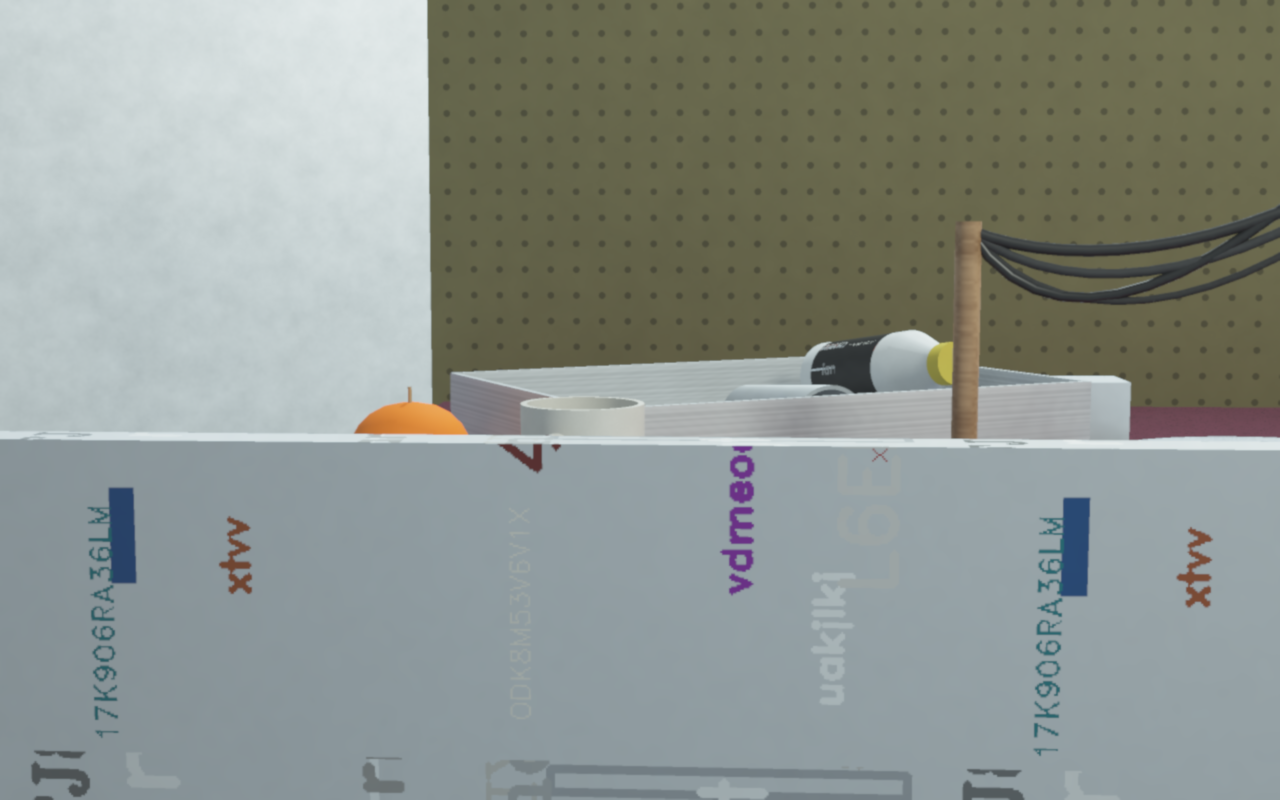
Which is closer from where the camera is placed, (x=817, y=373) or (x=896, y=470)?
(x=896, y=470)

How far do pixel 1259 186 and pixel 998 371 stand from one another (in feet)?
1.801

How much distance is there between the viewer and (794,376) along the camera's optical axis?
1.392 meters

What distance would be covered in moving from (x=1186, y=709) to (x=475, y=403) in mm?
734

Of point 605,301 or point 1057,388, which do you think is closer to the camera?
point 1057,388

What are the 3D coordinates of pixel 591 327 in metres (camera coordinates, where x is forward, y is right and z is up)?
(1.731, -0.049, 0.073)

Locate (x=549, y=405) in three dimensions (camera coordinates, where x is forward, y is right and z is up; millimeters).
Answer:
(925, -49, -3)

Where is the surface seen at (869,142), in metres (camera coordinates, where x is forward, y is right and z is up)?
(1.694, 0.227, 0.255)

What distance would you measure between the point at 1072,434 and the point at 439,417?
0.447 metres

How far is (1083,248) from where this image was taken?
0.943 m

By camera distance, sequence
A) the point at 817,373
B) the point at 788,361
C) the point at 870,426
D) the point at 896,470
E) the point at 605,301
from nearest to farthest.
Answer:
the point at 896,470 < the point at 870,426 < the point at 817,373 < the point at 788,361 < the point at 605,301

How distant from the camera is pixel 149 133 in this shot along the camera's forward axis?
323.4 centimetres

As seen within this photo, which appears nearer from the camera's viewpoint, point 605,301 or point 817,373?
point 817,373

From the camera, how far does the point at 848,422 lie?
1.112 m

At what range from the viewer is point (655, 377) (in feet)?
4.377

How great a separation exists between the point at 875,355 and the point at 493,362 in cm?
60.0

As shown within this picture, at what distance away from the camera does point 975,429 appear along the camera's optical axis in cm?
96.5

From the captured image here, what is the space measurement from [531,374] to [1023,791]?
770 millimetres

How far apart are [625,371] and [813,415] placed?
0.840ft

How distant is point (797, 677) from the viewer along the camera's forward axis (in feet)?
1.835

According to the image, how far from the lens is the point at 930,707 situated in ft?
1.830

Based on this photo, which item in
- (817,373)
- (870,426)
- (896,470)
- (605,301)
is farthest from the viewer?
(605,301)

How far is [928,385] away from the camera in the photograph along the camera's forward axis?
47.55 inches
